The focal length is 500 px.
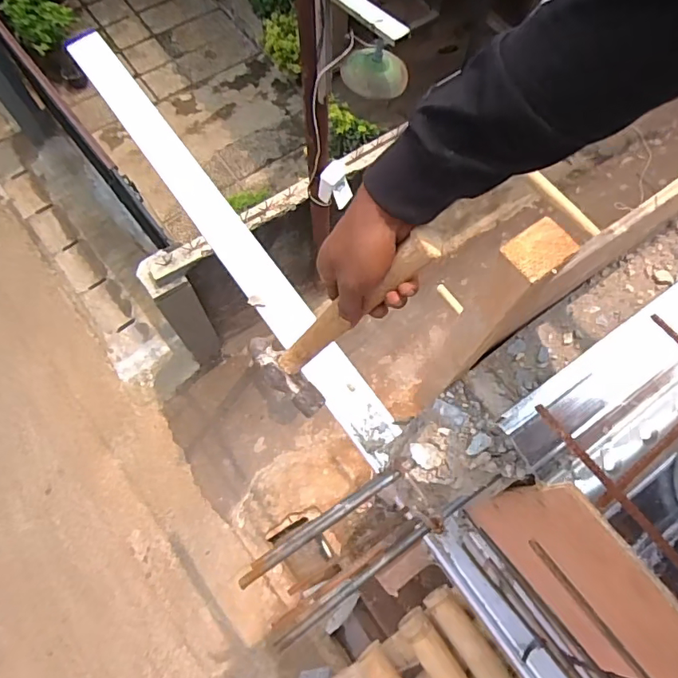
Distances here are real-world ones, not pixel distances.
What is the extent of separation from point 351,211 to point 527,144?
135 mm

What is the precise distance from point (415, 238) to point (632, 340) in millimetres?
257

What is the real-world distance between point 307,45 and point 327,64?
12.0 centimetres

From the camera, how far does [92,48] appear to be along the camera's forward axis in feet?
3.451

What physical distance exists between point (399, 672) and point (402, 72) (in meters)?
2.096

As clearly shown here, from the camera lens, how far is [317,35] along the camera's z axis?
2224 mm

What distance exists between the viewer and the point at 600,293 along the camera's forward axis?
556mm

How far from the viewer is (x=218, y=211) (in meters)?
0.934

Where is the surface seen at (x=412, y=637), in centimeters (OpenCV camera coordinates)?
(18.5, 74.8, 124.9)

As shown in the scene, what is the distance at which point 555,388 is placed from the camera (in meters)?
0.472

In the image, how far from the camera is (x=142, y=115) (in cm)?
101.9

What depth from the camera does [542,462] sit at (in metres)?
0.457

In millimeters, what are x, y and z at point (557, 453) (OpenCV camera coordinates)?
(201, 105, 459)

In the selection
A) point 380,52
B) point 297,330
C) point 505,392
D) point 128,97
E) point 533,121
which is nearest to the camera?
point 533,121

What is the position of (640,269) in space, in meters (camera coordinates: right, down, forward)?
(0.343, -0.079, 0.566)

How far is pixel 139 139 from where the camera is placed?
102.0 centimetres

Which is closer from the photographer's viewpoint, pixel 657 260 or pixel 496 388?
pixel 496 388

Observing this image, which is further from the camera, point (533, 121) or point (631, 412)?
point (631, 412)

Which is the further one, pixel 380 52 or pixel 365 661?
pixel 380 52

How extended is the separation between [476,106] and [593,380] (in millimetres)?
289

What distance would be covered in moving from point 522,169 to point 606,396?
24.9 centimetres

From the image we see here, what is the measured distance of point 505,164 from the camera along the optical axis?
0.343m

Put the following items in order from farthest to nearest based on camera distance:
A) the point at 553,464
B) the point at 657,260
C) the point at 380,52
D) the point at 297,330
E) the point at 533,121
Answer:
the point at 380,52, the point at 297,330, the point at 657,260, the point at 553,464, the point at 533,121
